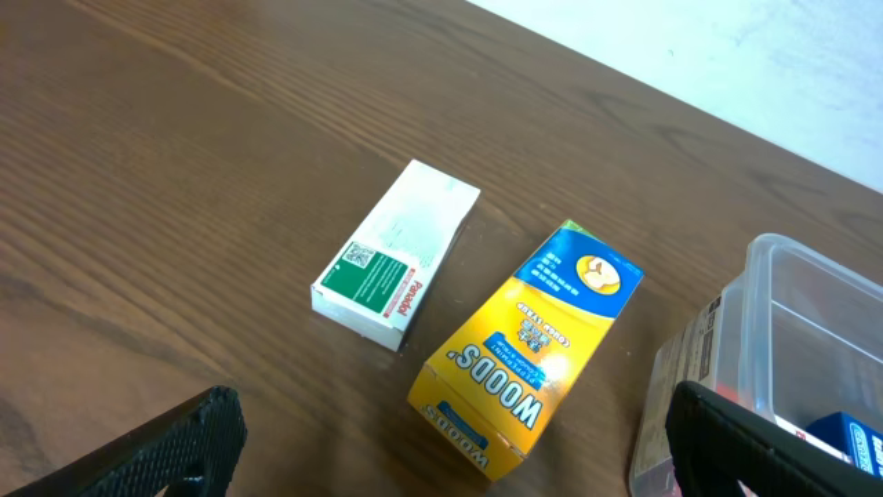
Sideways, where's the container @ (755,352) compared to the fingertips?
right by 11.8 centimetres

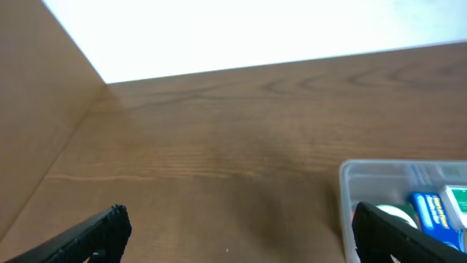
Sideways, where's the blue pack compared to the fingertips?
right by 26.4 centimetres

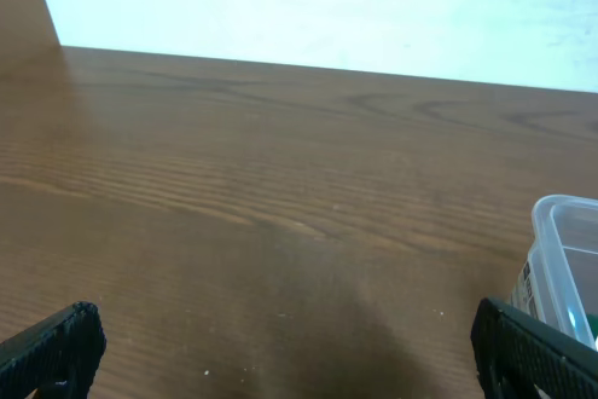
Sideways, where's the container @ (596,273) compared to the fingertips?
right by 19.4 centimetres

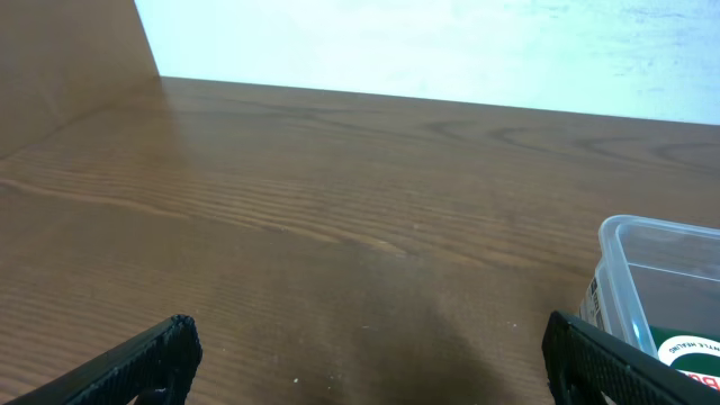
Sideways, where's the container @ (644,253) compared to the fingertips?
right by 17.4 centimetres

